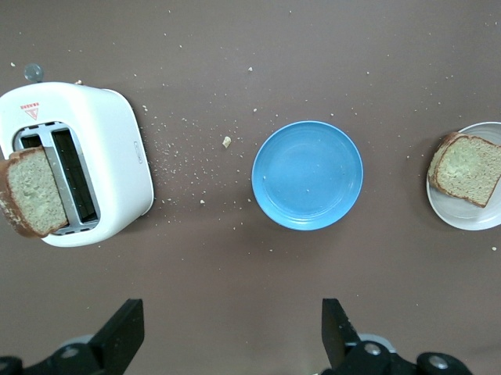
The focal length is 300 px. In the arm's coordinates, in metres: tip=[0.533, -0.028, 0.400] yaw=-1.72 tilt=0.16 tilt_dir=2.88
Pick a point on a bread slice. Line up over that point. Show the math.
Bread slice: at (30, 199)
Spot straight below the gripper: (251, 170)
Offset right in the image ≈ -0.259 m
Offset up in the image ≈ 0.009 m, ignoring height (the point only appears below the landing spot because of the viewpoint)
Image right, in the arm's axes = (cos(yaw), sin(yaw)) = (cos(-1.72), sin(-1.72)) = (-0.149, -0.989)
Image up, in the arm's axes = (-sin(yaw), cos(yaw)) = (0.989, -0.149)
Move = offset right * image right + offset up * image up = -0.259 * (-0.149, -0.989) + 0.009 * (0.989, -0.149) = (0.047, 0.255) m
New position = tip + move = (0.533, -0.028) + (0.047, 0.255) = (0.580, 0.227) m
Distance to move = sqrt(0.047^2 + 0.255^2) = 0.259 m
Lined up before moving (within 0.02 m)? 0.259 >= 0.02, so no
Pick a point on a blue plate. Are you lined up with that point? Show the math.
Blue plate: at (307, 169)
Spot straight below the gripper: (251, 170)
Offset right in the image ≈ 0.102 m
Offset up in the image ≈ 0.000 m
Image right, in the arm's axes = (cos(yaw), sin(yaw)) = (cos(-1.72), sin(-1.72)) = (-0.149, -0.989)
Image up, in the arm's axes = (-sin(yaw), cos(yaw)) = (0.989, -0.149)
Move = offset right * image right + offset up * image up = 0.102 * (-0.149, -0.989) + 0.000 * (0.989, -0.149) = (-0.015, -0.101) m
New position = tip + move = (0.533, -0.028) + (-0.015, -0.101) = (0.518, -0.129) m
Distance to move = sqrt((-0.015)^2 + (-0.101)^2) = 0.102 m
Lined up (within 0.02 m)? 0.102 >= 0.02, so no
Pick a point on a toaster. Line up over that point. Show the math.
Toaster: at (84, 125)
Spot straight below the gripper: (251, 170)
Offset right in the image ≈ -0.209 m
Offset up in the image ≈ 0.093 m
Image right, in the arm's axes = (cos(yaw), sin(yaw)) = (cos(-1.72), sin(-1.72)) = (-0.149, -0.989)
Image up, in the arm's axes = (-sin(yaw), cos(yaw)) = (0.989, -0.149)
Move = offset right * image right + offset up * image up = -0.209 * (-0.149, -0.989) + 0.093 * (0.989, -0.149) = (0.123, 0.193) m
New position = tip + move = (0.533, -0.028) + (0.123, 0.193) = (0.656, 0.165) m
Distance to move = sqrt(0.123^2 + 0.193^2) = 0.229 m
Lined up before moving (within 0.02 m)? 0.229 >= 0.02, so no
